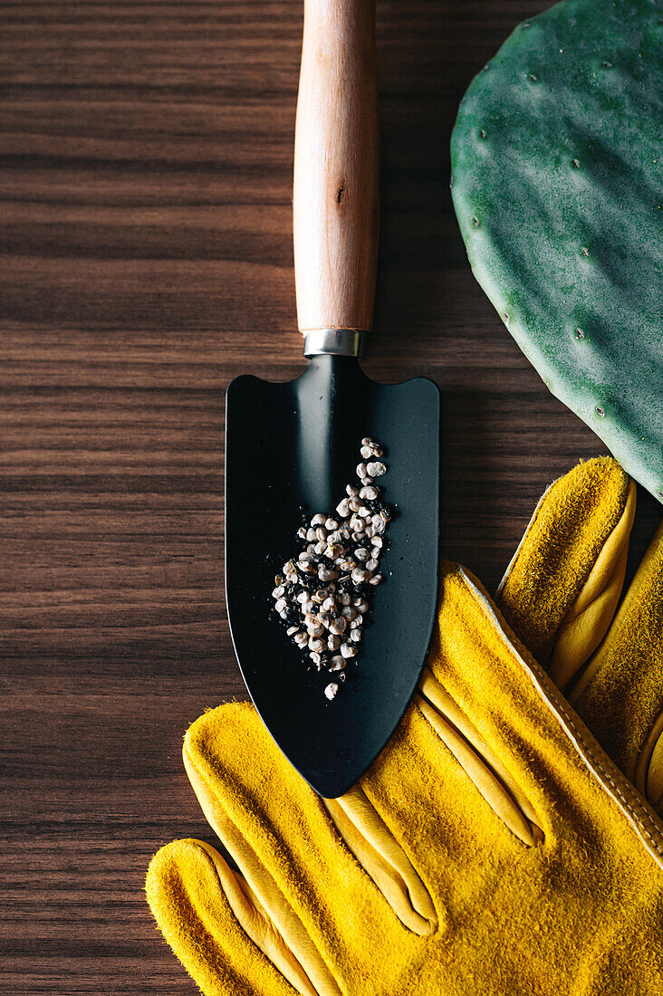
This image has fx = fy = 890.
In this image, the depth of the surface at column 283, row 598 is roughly 29.6 centimeters.
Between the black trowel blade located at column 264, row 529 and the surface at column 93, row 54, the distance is 18.6 centimeters.
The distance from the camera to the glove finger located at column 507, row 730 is 28.5 centimeters.
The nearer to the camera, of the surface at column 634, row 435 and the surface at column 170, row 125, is the surface at column 634, row 435.
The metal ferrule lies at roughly 29.7 centimeters from the camera.
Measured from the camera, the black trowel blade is 30.0 centimeters away.
